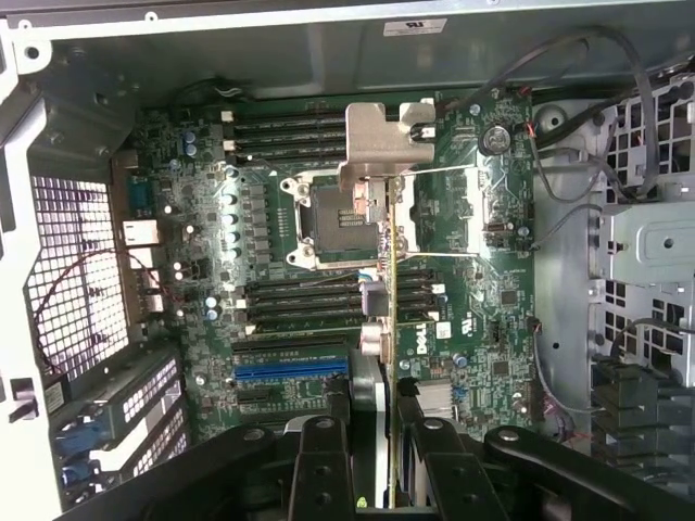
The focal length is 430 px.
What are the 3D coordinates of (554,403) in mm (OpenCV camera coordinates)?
(172, 114, 352)

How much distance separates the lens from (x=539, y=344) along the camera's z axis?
0.358 m

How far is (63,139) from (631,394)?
0.367m

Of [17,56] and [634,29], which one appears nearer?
[17,56]

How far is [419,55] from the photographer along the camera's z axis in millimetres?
252

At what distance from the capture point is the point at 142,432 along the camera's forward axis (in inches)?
10.52

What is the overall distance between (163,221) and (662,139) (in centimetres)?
35.5

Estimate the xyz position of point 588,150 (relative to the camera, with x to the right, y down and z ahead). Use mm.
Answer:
(198, -95, 348)

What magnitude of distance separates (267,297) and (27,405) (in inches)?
6.64

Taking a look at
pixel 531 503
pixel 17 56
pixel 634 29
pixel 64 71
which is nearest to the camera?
pixel 531 503

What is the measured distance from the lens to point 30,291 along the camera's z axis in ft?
0.676

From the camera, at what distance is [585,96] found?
33.8 centimetres

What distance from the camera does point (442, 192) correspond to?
1.075 feet

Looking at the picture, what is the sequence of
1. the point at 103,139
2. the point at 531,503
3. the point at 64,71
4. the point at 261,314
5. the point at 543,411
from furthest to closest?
1. the point at 543,411
2. the point at 261,314
3. the point at 103,139
4. the point at 64,71
5. the point at 531,503

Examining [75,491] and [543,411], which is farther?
[543,411]

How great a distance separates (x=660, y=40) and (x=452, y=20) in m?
0.134

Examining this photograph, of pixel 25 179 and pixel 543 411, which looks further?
pixel 543 411

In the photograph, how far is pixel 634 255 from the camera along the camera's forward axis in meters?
0.257

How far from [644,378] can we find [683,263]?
0.256ft

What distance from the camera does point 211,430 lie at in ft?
1.144

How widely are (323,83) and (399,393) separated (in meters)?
0.230

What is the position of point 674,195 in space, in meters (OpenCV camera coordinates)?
(0.208, -0.044, 0.268)

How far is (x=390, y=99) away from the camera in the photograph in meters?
0.316
